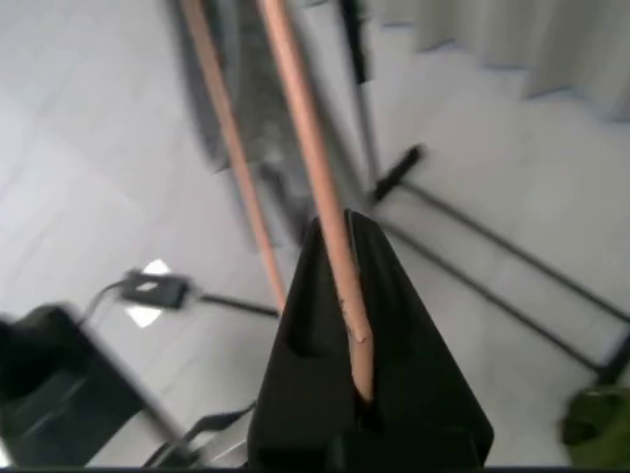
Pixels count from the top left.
Question: Which is the closer of the two, the point at x=185, y=259 or the point at x=101, y=369?
Answer: the point at x=101, y=369

Question: Guess how far the point at x=568, y=245 is from the lens. No need to be exact. Don't use digits.
Answer: one hundred ten centimetres

Question: dist the point at x=185, y=259 to the point at x=568, y=245? No need to be exact. Don't use digits.
Answer: one hundred nine centimetres

Question: Tell me how far into the scene the point at x=416, y=101 sits, measured from the camera. No need to be exact. Don't use digits.
Answer: one hundred forty centimetres

